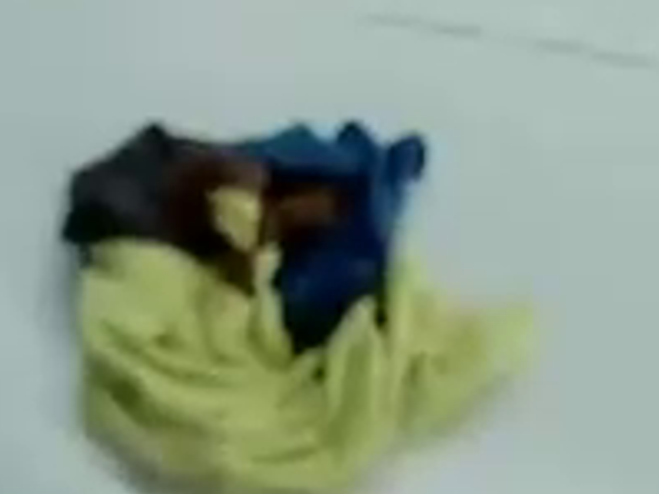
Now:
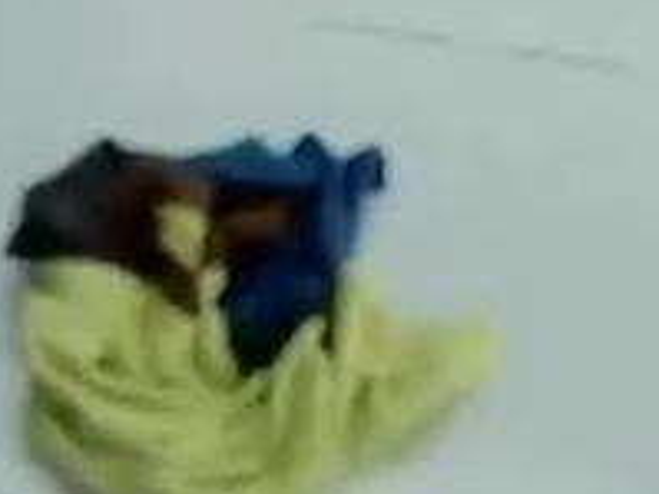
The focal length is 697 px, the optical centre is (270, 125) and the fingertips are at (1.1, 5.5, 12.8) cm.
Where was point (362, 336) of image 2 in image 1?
[412, 316]
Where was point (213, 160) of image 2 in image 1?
[262, 146]
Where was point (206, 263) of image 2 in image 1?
[261, 244]
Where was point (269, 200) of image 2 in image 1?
[318, 185]
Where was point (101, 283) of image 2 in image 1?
[159, 264]
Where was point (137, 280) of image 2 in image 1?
[193, 261]
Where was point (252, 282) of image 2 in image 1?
[304, 264]
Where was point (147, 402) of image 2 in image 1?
[206, 379]
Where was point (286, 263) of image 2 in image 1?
[337, 247]
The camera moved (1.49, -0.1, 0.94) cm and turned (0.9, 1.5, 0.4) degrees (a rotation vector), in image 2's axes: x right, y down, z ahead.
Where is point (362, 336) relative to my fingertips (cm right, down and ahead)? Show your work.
In image 1: (412, 316)
Lens distortion: too large to triangulate
Depth ≈ 26.6 cm
Right of the camera ≈ 3.7 cm
Down from the camera ≈ 8.3 cm
From the fingertips = (right, down, depth) − fingertips = (3.7, 8.3, 26.6) − (1.1, 5.5, 12.8) = (2.6, 2.8, 13.8) cm
Between the fingers? no
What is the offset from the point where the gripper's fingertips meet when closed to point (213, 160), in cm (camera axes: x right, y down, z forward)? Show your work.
In image 1: (262, 146)
Lens distortion: small
With the camera's turn undone = (262, 146) rotated by (-0.9, -1.5, -0.4) degrees = (244, 157)
Parallax in x = 244 − 213 = 31 px
Pixels from centre = 244 − 270 = -26 px
Depth = (focal length × move right − pixels from centre × move ahead) / parallax = (697 × 1.49 − (-26) × 0.94) / 31 = (1038.53 − (-24.44)) / 31 = 1062.97 / 31 = 34.3 cm
Right of the camera = (x − centre x) × depth / focal length = (213 − 270) × 34.3 / 697 = -2.8 cm
Down from the camera = (y − centre y) × depth / focal length = (160 − 125) × 34.3 / 697 = 1.7 cm
From the fingertips = (right, down, depth) − fingertips = (-2.8, 1.7, 34.3) − (1.1, 5.5, 12.8) = (-3.9, -3.8, 21.5) cm
Between the fingers? no
